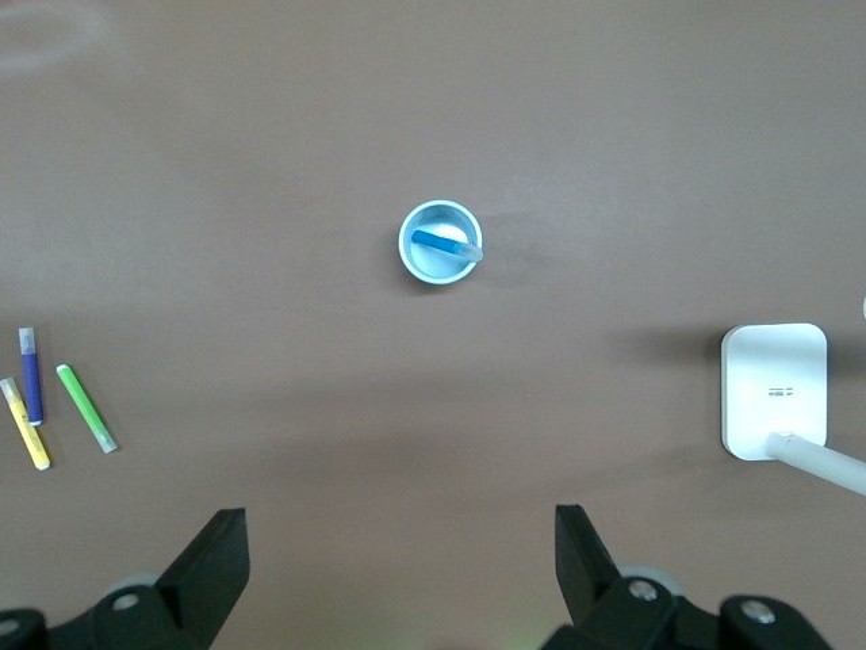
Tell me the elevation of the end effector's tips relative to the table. 511 millimeters
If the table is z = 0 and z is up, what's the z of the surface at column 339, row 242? 0 millimeters
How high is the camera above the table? 669 millimeters
